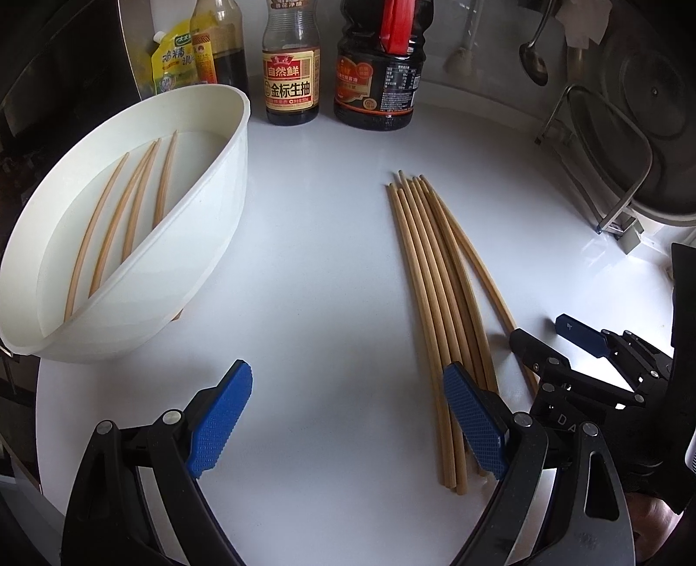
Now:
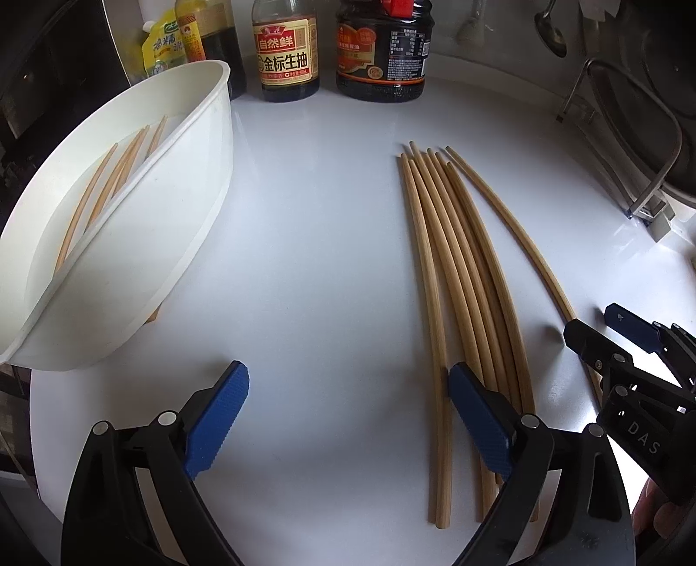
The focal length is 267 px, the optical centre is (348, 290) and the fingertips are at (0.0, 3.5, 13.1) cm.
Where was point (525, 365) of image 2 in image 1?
[491, 366]
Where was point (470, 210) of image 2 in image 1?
[446, 234]
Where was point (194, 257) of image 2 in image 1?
[217, 265]
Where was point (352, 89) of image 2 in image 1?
[348, 117]
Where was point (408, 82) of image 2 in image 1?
[398, 113]
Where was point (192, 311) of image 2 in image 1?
[211, 310]
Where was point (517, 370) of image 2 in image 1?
[485, 371]
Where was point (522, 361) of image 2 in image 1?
[489, 363]
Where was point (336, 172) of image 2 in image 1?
[334, 197]
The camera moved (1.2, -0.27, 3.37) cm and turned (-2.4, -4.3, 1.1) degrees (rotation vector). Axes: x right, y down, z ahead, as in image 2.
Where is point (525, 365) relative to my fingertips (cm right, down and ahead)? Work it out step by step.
In image 1: (491, 366)
Lens distortion: too large to triangulate
Depth by eye ≈ 11.3 cm
Right of the camera ≈ 9.2 cm
Down from the camera ≈ 3.9 cm
From the fingertips = (right, down, depth) − fingertips = (9.2, 3.9, 11.3) − (0.0, 3.5, 13.1) = (9.2, 0.4, -1.8) cm
Is that point where the fingertips would close? no
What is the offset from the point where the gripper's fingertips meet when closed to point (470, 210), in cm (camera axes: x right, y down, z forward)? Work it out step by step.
In image 1: (446, 234)
Lens distortion: too large to triangulate
Depth by eye ≈ 15.5 cm
Right of the camera ≈ 7.9 cm
Down from the camera ≈ -5.3 cm
From the fingertips = (right, down, depth) − fingertips = (7.9, -5.3, 15.5) − (0.0, 3.5, 13.1) = (7.9, -8.8, 2.4) cm
Is that point where the fingertips would close? no
